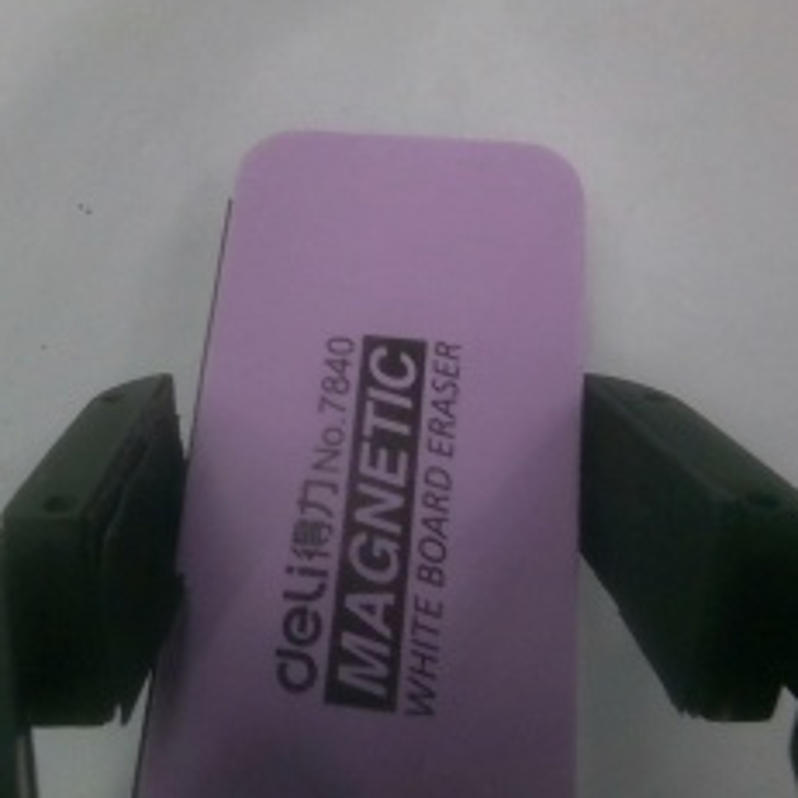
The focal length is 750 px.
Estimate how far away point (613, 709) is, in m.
0.112
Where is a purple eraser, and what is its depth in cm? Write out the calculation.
Location: (367, 668)
Edge pixels: (191, 464), (574, 473)
Size in pixels = √((574 - 191)² + (473 - 464)²) = 383 px
Real size ≈ 4.5 cm
Distance = focal length × real size / size in pixels = 750 × 4.5 / 383 = 8.8 cm
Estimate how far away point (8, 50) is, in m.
0.153
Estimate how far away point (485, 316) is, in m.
0.092
